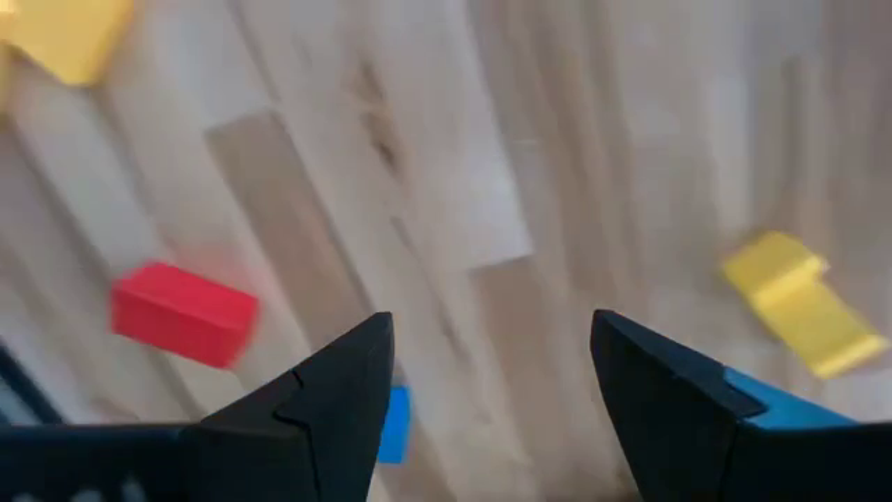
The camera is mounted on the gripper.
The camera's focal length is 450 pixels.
1. To give the yellow block at x=66, y=29 more sideways clearance from the blue block at x=395, y=432, which way should the yellow block at x=66, y=29 be slid in the image, left or right?
A: right
B: left
B
2. Which would a vertical shutter slit moving right-to-left across the frame expose first, the blue block at x=395, y=432 or the yellow block at x=66, y=29?
A: the blue block
B: the yellow block
A
3. Calling sorted(objects, key=lambda o: o.y) on pixel coordinates with y pointing down, which is last, the blue block at x=395, y=432 or the yellow block at x=66, y=29?
A: the blue block
B: the yellow block
A
